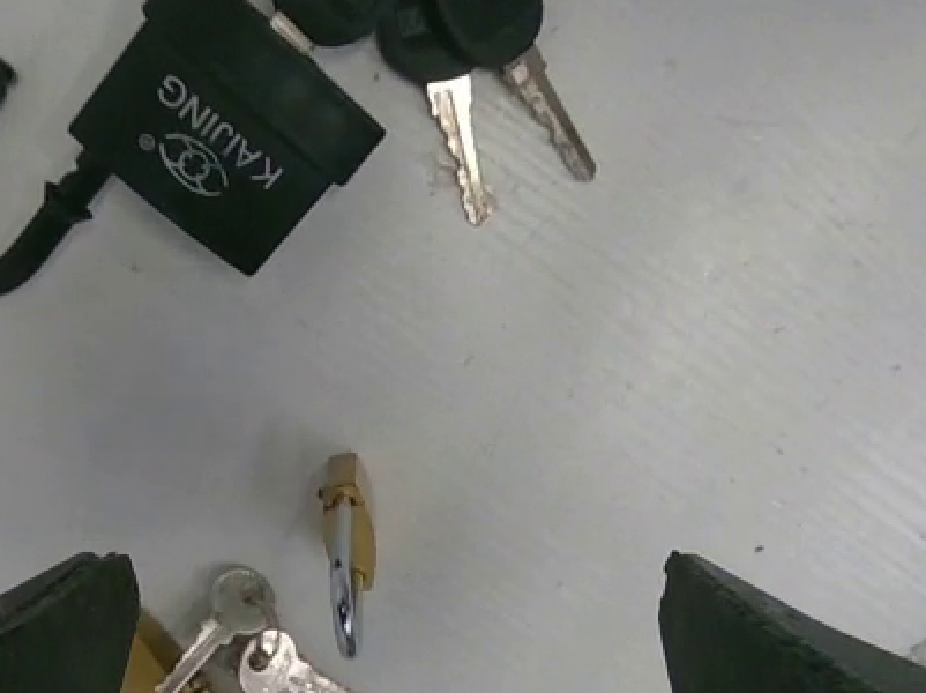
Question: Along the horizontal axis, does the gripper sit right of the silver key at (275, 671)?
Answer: yes

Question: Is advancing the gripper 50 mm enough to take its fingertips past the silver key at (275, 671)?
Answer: yes

